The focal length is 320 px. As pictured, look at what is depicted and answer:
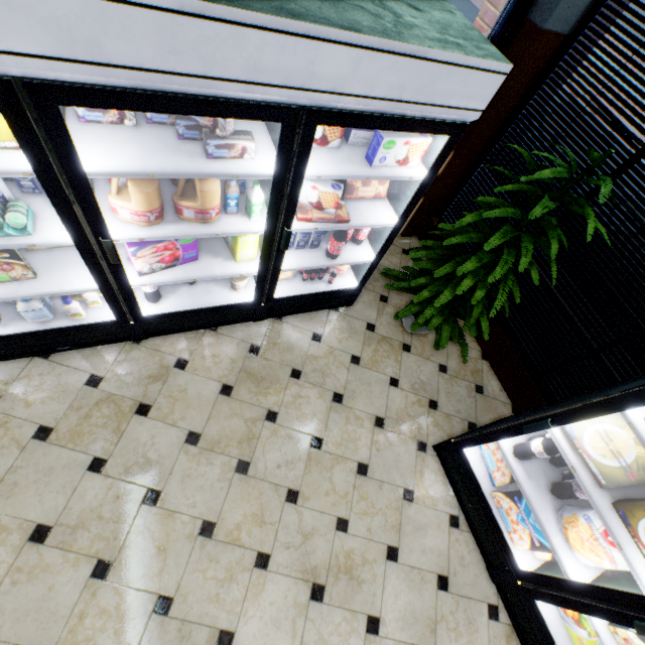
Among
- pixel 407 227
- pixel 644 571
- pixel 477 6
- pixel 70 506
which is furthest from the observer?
pixel 477 6

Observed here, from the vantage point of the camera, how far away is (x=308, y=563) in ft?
7.55

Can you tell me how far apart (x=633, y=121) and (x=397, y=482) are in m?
3.10

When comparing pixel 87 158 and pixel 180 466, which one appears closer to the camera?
pixel 87 158

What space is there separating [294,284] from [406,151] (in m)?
1.49

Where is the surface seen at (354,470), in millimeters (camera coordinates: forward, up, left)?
(2693, -1233, -265)

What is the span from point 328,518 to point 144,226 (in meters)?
2.40

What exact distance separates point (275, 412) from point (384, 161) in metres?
2.08

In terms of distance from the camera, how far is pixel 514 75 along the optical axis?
2.69m

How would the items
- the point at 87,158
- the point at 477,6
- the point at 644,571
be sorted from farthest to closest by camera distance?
the point at 477,6, the point at 644,571, the point at 87,158

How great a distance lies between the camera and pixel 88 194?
148 centimetres

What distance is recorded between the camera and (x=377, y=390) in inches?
122

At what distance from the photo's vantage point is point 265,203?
2230 mm

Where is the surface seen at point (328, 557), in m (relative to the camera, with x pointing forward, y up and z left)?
(2.35, -1.71, -0.04)

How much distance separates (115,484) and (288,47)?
8.89 ft

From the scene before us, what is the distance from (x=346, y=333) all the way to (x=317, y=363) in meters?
0.47

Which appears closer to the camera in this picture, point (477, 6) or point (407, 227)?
point (407, 227)

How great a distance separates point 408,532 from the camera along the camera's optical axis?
2.57m

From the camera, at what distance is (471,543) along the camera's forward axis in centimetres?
266

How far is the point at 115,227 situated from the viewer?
1.83 metres

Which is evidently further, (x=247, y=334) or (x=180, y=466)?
(x=247, y=334)

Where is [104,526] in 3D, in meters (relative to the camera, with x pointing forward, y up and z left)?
(2.11, -1.33, 1.42)

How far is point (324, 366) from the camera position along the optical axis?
308 cm
